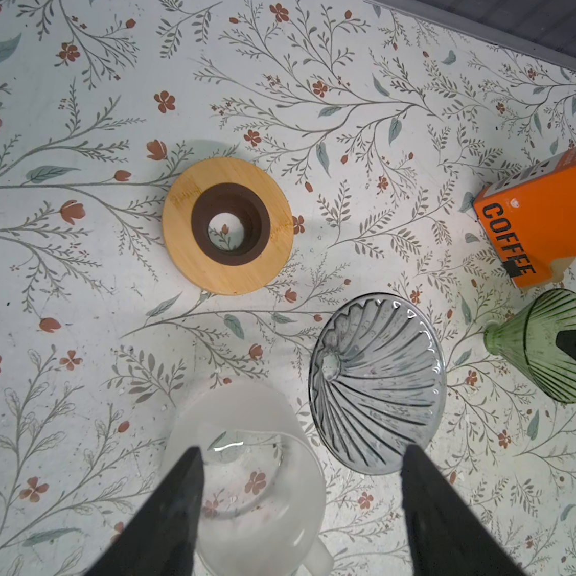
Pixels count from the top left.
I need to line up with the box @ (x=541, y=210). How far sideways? 24.4 centimetres right.
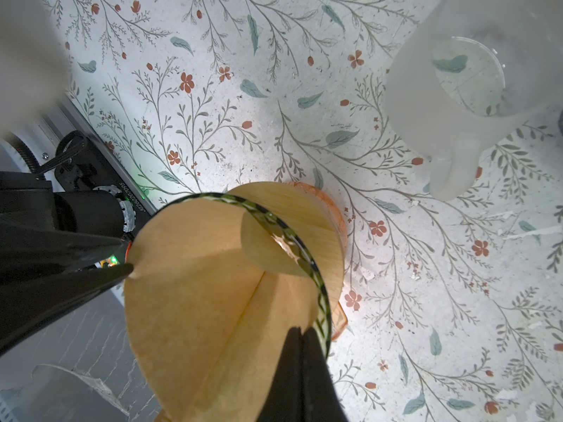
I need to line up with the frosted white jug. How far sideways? 15.2 centimetres right.
